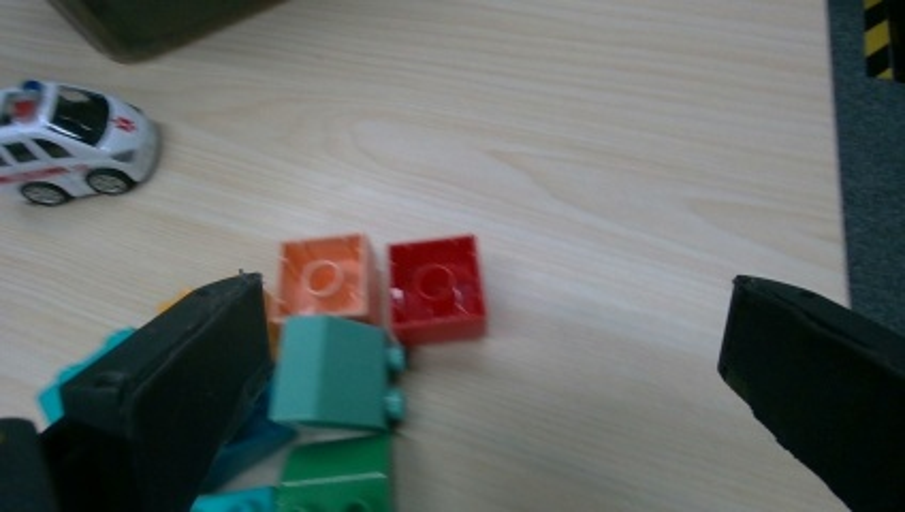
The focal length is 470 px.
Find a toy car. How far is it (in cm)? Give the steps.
Position in the image: (65, 146)
Opposite edges: (80, 88), (80, 197)
Size in pixels = 197 - 88 = 109 px
True size ≈ 4.7 cm
Depth = focal length * true size / size in pixels = 470 * 4.7 / 109 = 20.3 cm
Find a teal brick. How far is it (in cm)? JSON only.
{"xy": [329, 372], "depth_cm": 13.7}
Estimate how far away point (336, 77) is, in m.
0.241
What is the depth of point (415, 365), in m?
0.166
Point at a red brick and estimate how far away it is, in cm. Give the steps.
Position in the image: (434, 286)
Opposite edges: (388, 297), (482, 285)
Size in pixels = sqrt((482 - 388)^2 + (297 - 285)^2) = 95 px
True size ≈ 3.1 cm
Depth = focal length * true size / size in pixels = 470 * 3.1 / 95 = 15.3 cm
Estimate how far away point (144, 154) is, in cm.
21.1
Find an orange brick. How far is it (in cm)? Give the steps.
Position in the image: (325, 276)
Opposite edges: (280, 279), (374, 279)
Size in pixels = 374 - 280 = 94 px
True size ≈ 3.3 cm
Depth = focal length * true size / size in pixels = 470 * 3.3 / 94 = 16.5 cm
